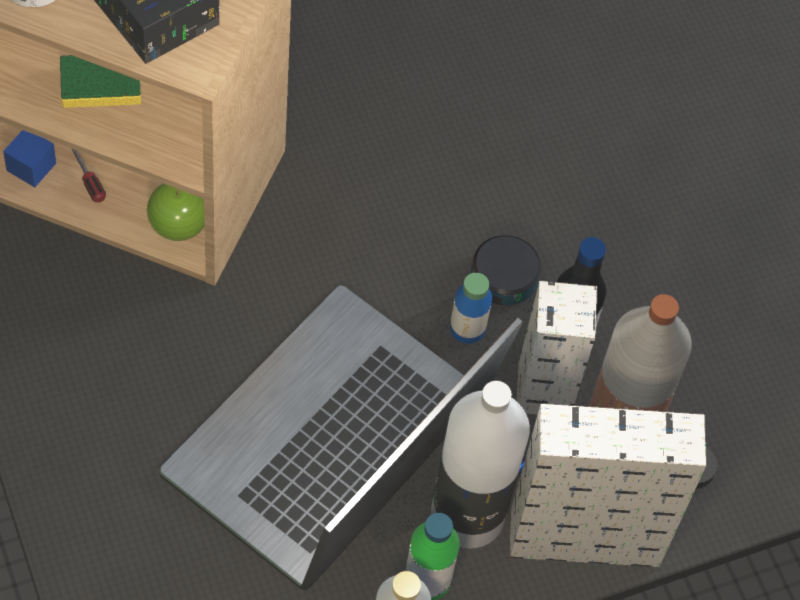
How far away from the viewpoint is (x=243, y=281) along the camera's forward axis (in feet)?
8.56

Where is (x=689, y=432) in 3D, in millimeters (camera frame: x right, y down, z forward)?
(306, 140, 2234)

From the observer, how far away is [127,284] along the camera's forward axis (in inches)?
102.21

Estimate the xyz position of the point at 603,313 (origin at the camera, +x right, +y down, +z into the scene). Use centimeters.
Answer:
(25.3, 1.7, 262.3)

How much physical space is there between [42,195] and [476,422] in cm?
71.3

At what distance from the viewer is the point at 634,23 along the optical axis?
9.344 feet

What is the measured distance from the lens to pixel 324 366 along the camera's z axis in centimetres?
254.6

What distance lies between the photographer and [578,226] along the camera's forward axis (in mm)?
2683

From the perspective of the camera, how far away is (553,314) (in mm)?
2382

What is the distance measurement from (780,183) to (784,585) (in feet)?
2.80

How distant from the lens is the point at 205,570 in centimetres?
241.9

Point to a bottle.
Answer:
(481, 463)

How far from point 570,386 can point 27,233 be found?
0.70m

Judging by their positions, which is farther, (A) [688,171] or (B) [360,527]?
(A) [688,171]

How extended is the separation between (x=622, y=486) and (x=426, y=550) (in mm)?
227

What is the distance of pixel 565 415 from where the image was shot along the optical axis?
223.4 cm

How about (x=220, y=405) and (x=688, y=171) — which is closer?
(x=220, y=405)
